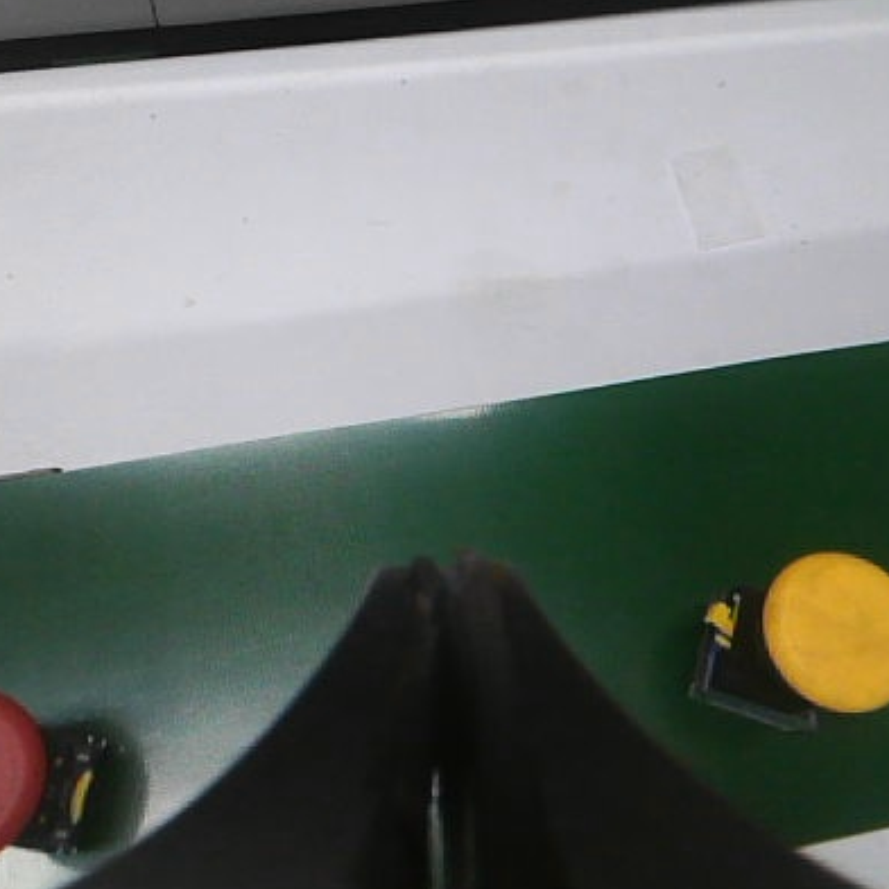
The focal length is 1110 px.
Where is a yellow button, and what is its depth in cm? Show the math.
Pixel: (842, 627)
Endpoints: (842, 553), (842, 711)
Apparent size = 711 - 553 = 158 px
Physical size ≈ 4.0 cm
Distance = focal length · physical size / apparent size = 1110 · 4.0 / 158 = 28.1 cm
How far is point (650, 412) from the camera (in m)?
0.361
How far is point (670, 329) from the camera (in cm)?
44.9
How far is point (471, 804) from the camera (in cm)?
9.2
